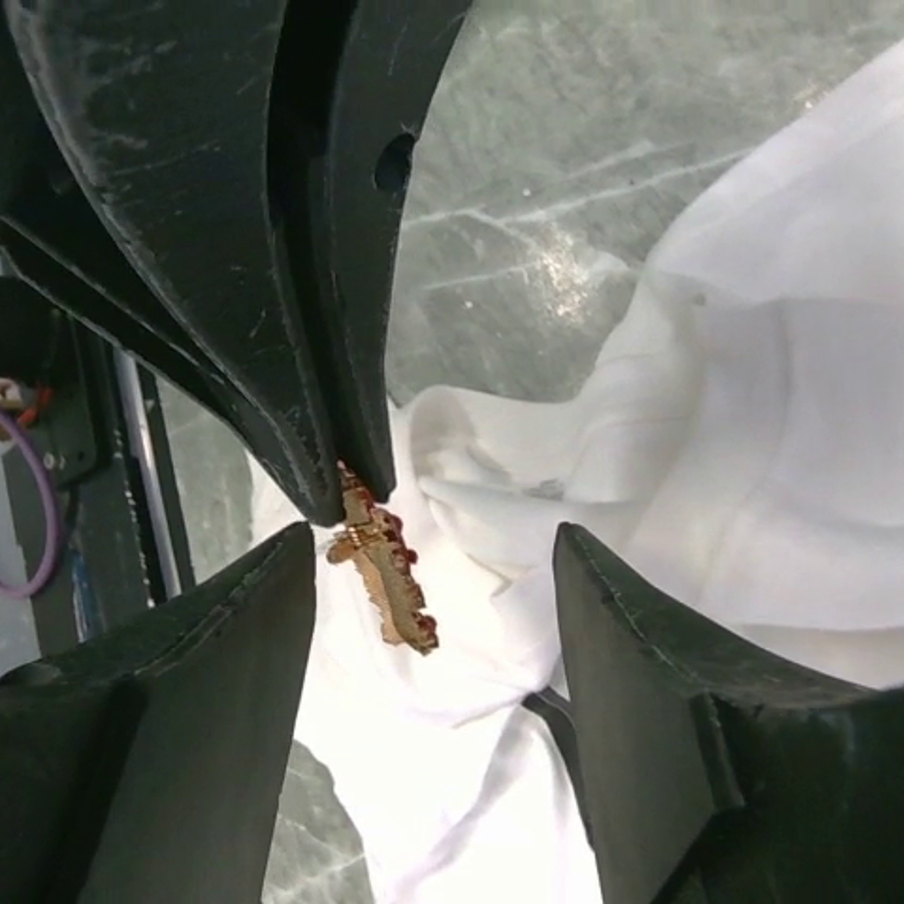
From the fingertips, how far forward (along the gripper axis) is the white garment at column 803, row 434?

1.5 inches

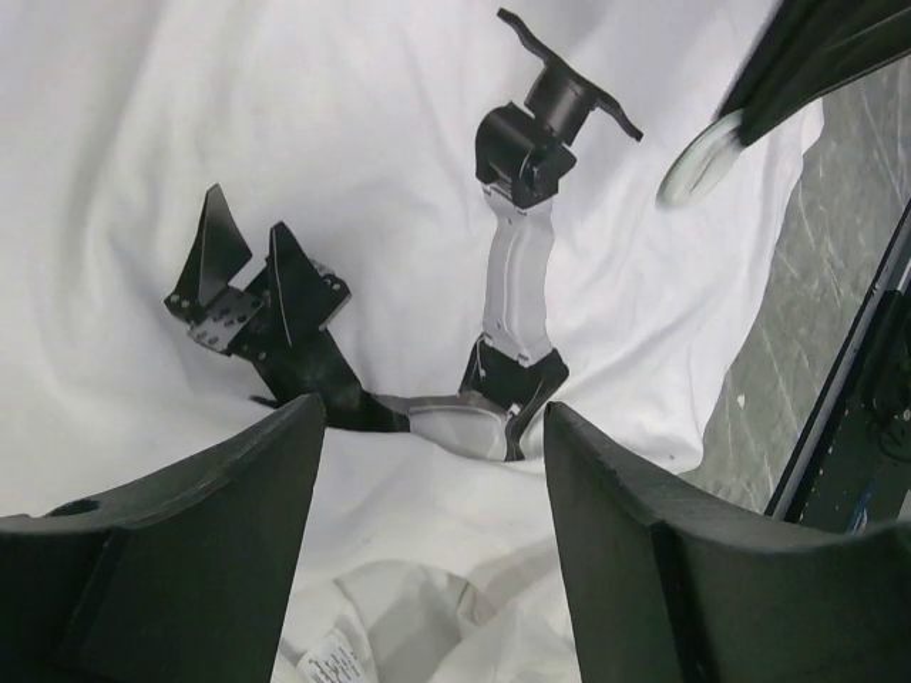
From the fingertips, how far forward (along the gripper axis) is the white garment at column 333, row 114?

6.8 inches

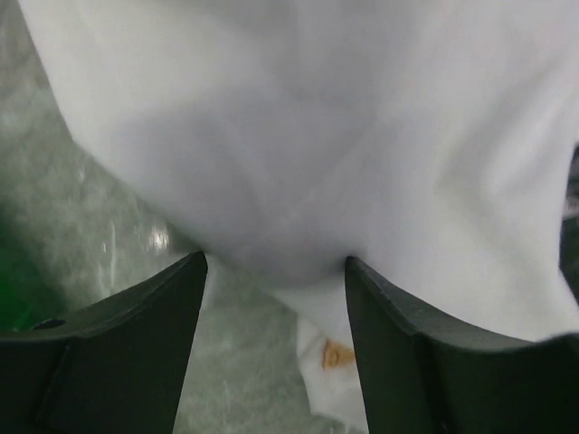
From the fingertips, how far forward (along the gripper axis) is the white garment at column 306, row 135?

1.3 inches

